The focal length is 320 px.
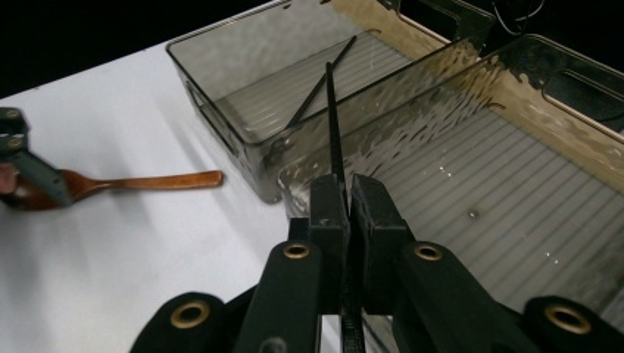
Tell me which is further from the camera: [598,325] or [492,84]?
[492,84]

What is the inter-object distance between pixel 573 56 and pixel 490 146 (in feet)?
0.30

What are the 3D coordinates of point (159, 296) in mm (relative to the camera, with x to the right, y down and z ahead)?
(-109, 86, 227)

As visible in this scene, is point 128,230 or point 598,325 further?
point 128,230

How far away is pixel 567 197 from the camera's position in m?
0.26

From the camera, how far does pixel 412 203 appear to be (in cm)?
26.2

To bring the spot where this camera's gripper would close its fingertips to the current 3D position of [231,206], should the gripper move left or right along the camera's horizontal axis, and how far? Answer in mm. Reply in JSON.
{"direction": "left", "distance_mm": 76}

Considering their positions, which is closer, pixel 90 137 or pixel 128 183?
pixel 128 183

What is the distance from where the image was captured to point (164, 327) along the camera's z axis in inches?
2.08

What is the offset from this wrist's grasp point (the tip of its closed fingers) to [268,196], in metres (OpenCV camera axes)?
(-0.044, 0.009, 0.147)

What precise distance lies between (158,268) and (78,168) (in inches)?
5.63

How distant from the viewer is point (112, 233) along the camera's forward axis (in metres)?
0.26

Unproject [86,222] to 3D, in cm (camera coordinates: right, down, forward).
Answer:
(-18.9, 3.9, 26.6)

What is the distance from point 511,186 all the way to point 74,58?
0.52 m

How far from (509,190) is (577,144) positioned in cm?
7.8

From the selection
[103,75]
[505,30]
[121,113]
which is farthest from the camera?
[505,30]

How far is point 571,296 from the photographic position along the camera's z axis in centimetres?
21.5

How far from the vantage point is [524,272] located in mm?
226

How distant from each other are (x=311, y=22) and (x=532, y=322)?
0.36 meters

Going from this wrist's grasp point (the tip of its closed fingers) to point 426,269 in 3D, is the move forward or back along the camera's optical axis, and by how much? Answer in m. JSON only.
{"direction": "back", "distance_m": 0.049}

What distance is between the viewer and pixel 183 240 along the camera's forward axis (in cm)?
25.2

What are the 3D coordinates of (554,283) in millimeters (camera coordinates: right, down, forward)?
(168, 74, 220)

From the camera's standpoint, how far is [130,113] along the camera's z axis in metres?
0.34

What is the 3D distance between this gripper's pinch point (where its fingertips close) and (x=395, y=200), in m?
0.16

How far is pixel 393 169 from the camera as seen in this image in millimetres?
284

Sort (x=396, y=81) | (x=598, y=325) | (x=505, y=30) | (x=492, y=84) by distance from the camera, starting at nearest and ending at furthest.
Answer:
(x=598, y=325)
(x=396, y=81)
(x=492, y=84)
(x=505, y=30)

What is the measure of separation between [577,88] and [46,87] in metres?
0.54
